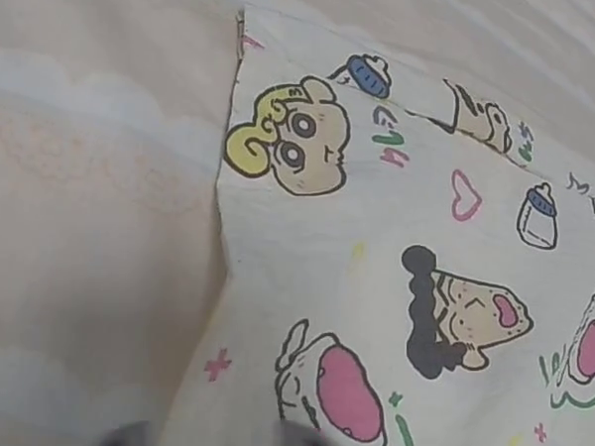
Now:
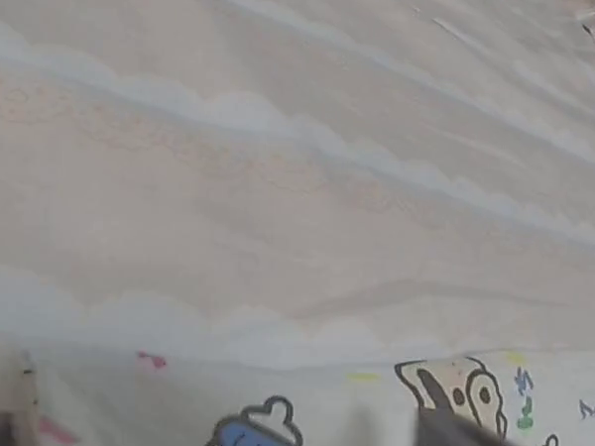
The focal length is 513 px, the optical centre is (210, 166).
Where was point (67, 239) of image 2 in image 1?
out of view
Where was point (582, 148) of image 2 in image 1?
out of view
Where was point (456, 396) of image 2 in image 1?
[477, 107]
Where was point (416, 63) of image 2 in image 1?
out of view
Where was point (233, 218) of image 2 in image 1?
out of view
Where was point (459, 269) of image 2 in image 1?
[491, 70]
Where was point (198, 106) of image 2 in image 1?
out of view
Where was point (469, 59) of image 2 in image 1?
out of view
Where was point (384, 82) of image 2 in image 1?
out of view
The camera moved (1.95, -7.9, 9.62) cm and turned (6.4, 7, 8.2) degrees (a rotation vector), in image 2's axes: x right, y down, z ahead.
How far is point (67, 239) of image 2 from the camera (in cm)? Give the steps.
Match in image 1: out of view, so can't triangulate
Estimated depth ~ 11.9 cm
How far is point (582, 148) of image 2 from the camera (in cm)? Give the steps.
Match in image 1: out of view, so can't triangulate
Estimated depth ~ 32.2 cm
